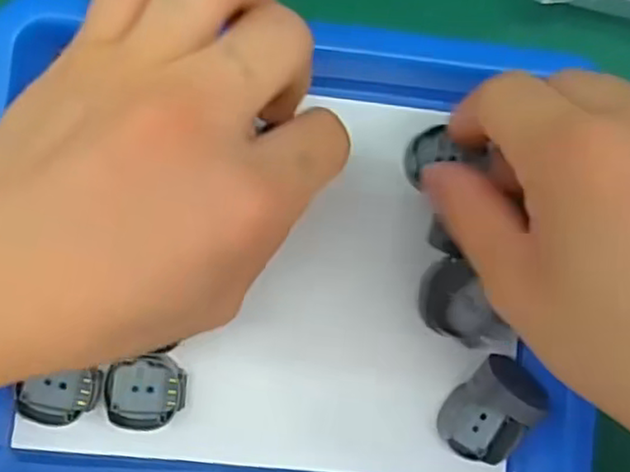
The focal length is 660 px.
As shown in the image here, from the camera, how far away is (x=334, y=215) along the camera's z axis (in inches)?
9.86

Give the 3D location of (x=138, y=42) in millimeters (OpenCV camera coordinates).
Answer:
(-44, -48, 161)

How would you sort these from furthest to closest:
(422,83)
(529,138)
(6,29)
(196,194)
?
(422,83)
(6,29)
(529,138)
(196,194)

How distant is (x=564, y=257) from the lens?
0.166 meters

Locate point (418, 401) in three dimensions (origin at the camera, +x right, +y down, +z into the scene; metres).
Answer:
(0.038, 0.062, 0.253)

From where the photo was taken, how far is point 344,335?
0.254m

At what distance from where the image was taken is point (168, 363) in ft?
0.773

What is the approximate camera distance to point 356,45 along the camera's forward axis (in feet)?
0.789

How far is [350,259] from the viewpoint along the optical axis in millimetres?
253

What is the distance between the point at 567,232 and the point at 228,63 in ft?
0.302

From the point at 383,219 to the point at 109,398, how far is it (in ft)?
0.388

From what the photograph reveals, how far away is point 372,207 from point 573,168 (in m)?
0.099

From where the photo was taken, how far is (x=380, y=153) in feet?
0.816

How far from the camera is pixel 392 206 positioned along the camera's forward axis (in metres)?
0.252

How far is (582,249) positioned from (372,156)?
101mm

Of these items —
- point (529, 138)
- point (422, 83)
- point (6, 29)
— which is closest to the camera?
point (529, 138)

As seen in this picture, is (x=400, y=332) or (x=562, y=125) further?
(x=400, y=332)

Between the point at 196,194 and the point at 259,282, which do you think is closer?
the point at 196,194

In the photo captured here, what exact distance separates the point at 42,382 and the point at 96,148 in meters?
0.112

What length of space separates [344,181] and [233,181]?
0.332ft

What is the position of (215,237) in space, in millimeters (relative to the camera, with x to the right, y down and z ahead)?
(-23, 0, 154)

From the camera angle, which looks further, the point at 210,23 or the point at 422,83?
the point at 422,83

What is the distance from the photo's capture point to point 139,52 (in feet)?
0.527
